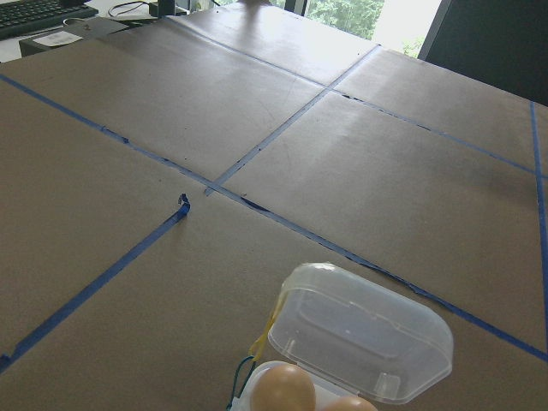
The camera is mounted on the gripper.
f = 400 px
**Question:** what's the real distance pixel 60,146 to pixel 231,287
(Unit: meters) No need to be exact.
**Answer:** 0.28 m

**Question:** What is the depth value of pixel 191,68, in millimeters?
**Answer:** 723 mm

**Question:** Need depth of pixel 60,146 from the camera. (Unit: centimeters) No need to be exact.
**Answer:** 48 cm

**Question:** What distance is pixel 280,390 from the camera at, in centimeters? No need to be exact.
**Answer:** 25 cm

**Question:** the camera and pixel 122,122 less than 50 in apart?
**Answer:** yes

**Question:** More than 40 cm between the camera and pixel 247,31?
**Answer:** yes

